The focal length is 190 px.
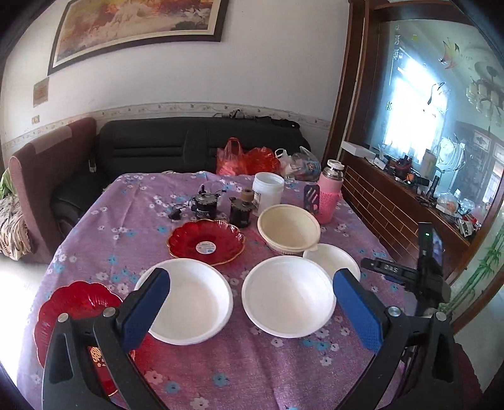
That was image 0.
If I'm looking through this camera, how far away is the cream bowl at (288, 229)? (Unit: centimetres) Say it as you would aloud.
Forty-eight centimetres.
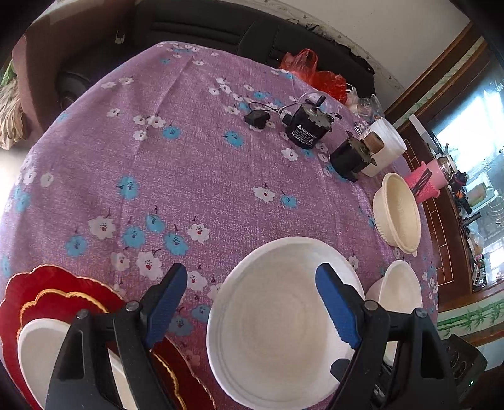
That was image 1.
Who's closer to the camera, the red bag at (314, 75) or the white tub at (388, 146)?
The white tub.
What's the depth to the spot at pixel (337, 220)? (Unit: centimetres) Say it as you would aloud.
Twenty-five centimetres.
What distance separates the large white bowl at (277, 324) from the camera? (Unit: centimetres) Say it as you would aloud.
Seventeen centimetres.
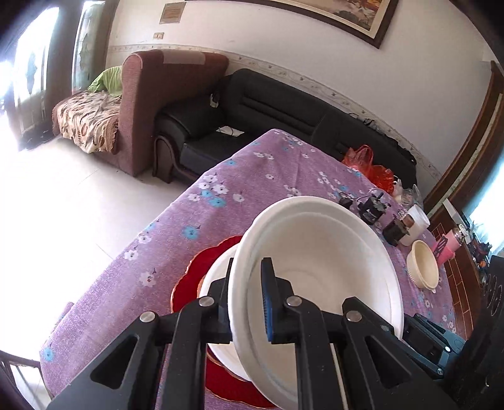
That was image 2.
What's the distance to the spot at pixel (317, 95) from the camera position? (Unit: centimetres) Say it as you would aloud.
One hundred thirty-seven centimetres.
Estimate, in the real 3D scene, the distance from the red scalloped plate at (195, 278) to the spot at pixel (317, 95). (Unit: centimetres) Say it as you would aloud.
One hundred seventy-one centimetres.
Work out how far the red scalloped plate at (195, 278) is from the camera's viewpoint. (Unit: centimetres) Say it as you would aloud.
Nineteen centimetres.
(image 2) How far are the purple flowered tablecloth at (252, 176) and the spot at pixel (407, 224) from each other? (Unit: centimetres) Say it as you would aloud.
Forty-three centimetres.
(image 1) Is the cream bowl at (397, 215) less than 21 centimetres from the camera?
No.
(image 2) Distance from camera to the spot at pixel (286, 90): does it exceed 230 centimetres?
No.
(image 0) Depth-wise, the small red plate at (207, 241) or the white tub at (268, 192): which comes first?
The small red plate.
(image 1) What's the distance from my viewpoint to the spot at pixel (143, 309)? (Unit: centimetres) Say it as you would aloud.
Seven centimetres.
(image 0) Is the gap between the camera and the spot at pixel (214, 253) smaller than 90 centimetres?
Yes.
